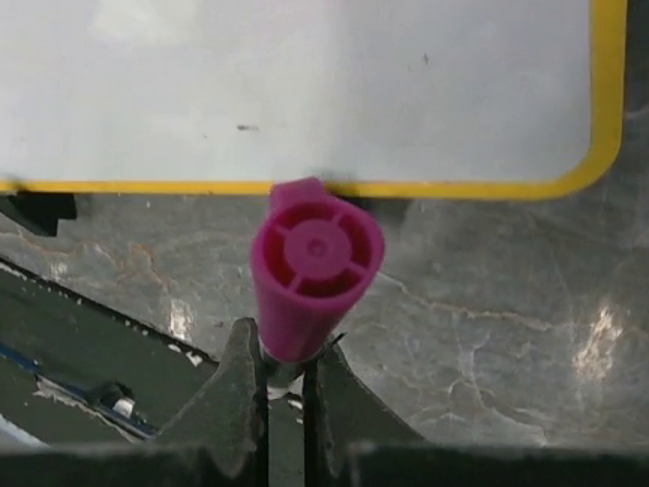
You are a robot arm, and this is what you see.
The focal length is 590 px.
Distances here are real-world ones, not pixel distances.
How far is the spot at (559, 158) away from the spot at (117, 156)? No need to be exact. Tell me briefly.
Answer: 14 centimetres
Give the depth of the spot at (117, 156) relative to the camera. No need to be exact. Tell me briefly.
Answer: About 20 centimetres from the camera.
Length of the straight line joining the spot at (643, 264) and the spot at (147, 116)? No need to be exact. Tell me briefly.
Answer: roughly 15 centimetres
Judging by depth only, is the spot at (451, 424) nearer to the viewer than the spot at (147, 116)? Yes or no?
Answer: no
